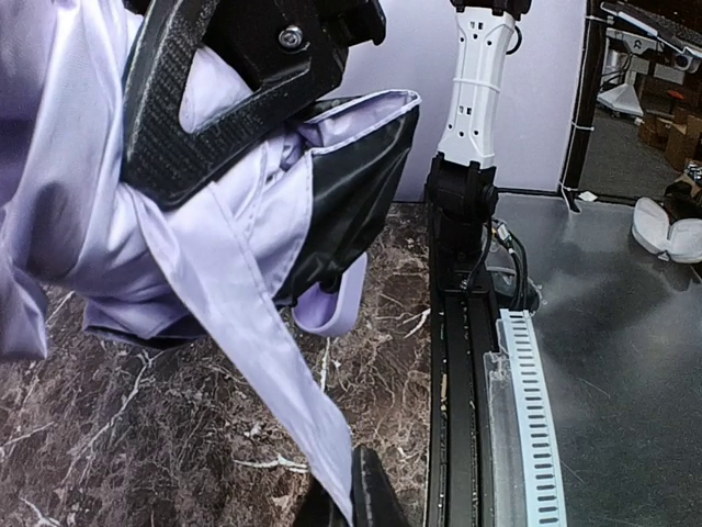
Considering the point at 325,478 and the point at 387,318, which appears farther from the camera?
the point at 387,318

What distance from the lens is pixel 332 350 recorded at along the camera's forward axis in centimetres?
41.5

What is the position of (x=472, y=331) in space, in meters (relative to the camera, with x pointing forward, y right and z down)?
(0.420, 0.153, 0.077)

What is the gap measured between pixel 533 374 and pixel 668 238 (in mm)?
445

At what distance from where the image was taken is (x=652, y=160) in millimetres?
2741

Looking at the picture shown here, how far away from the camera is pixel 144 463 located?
30.5cm

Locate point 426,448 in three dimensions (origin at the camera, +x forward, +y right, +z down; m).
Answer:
(0.314, 0.078, 0.169)

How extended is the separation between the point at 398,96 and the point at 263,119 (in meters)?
0.047

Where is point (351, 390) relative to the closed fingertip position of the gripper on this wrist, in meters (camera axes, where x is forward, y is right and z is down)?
(0.280, 0.008, 0.074)

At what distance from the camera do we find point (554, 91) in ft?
1.812

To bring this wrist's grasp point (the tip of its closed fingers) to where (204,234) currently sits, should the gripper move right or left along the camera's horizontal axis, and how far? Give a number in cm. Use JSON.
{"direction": "left", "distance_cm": 2.9}

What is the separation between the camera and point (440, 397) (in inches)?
14.07

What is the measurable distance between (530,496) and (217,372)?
345 millimetres

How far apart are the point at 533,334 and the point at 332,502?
0.412 metres

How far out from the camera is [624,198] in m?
0.653

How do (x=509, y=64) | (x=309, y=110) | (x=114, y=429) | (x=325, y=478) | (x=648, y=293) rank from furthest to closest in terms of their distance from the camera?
(x=509, y=64) → (x=648, y=293) → (x=114, y=429) → (x=309, y=110) → (x=325, y=478)

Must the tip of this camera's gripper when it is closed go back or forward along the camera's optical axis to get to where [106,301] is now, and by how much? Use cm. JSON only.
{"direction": "back", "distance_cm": 2.8}

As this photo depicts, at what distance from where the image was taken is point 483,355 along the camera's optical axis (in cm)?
39.2

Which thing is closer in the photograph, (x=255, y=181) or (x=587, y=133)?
(x=255, y=181)

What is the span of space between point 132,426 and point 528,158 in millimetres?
767

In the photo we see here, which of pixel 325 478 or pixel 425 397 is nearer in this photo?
pixel 325 478

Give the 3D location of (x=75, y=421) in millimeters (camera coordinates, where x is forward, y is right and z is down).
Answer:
(337, -312, 182)

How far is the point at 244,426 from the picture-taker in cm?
34.3

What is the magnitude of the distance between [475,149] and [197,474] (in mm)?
455

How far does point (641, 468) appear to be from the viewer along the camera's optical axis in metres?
0.250

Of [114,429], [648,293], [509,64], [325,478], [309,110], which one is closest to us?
[325,478]

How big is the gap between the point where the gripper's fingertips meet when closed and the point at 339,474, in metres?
0.021
